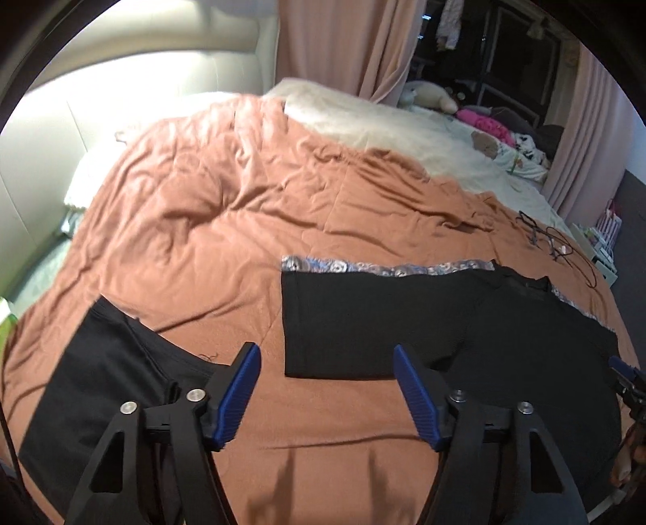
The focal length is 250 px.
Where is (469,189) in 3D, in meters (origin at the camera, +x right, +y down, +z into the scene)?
(0.469, -0.288, 0.667)

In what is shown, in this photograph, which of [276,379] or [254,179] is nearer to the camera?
[276,379]

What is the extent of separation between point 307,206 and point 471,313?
339 mm

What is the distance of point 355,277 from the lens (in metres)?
0.350

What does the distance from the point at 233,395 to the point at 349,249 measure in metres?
0.336

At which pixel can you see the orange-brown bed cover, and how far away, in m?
(225,210), 0.406 m

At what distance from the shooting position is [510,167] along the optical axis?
107.7cm

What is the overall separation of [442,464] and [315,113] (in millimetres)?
911

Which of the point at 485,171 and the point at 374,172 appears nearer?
the point at 374,172

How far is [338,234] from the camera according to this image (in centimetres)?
41.3

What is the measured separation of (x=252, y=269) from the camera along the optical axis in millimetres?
335

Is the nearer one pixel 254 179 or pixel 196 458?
pixel 196 458

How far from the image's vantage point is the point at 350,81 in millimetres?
926

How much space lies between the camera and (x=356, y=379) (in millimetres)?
247

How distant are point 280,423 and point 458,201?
57.9 centimetres

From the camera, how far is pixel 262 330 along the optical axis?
0.893 ft

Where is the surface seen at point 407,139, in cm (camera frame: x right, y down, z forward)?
(27.6, -45.8, 69.3)

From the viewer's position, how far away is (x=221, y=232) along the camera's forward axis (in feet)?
1.241
